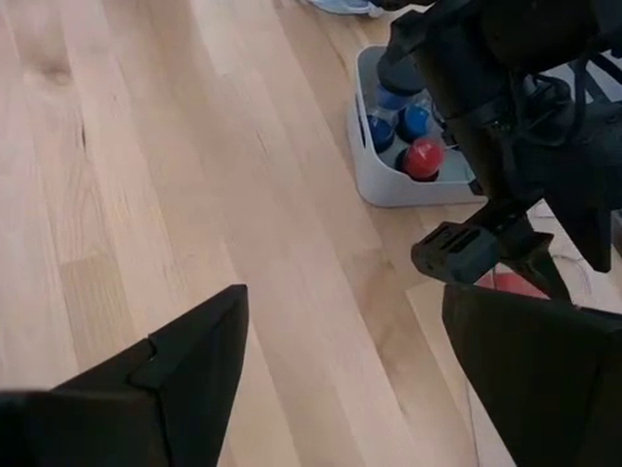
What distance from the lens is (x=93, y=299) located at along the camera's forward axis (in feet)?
1.165

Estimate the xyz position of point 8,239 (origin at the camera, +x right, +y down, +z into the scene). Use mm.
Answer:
(-263, 5, 364)

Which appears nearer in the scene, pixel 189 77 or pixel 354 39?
pixel 189 77

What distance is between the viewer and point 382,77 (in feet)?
1.162

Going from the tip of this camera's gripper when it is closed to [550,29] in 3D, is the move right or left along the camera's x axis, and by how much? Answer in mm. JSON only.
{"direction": "right", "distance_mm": 99}

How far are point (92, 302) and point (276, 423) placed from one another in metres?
0.183

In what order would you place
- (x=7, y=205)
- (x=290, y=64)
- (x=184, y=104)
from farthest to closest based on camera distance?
(x=290, y=64), (x=184, y=104), (x=7, y=205)

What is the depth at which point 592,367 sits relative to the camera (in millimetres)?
60

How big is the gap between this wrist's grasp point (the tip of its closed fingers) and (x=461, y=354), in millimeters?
28

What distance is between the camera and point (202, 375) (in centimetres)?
7.4

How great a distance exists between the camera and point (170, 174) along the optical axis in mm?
407

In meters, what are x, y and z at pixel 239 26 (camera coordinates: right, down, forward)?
(-0.084, -0.240, 0.489)

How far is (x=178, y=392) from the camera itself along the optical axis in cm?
6.4

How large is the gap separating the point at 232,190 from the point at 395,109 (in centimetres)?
17.1

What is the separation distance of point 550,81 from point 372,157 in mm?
144

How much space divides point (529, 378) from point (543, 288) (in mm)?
245

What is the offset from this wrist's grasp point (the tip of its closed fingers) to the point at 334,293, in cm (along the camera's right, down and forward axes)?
(1.1, 3.6, 27.6)

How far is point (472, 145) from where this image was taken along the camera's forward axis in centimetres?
26.1

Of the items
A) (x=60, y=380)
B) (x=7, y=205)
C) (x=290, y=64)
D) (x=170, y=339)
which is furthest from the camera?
(x=290, y=64)

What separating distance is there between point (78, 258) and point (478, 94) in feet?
1.113

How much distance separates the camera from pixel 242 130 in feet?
1.433

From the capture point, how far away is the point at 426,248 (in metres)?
0.269

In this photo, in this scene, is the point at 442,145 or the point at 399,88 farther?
the point at 442,145

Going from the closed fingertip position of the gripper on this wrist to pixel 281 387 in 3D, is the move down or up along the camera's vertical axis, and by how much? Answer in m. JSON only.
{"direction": "down", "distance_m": 0.108}

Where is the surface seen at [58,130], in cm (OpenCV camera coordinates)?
(-24.6, -10.0, 40.9)

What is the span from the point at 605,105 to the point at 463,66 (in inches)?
3.18

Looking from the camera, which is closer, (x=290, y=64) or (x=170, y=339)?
(x=170, y=339)
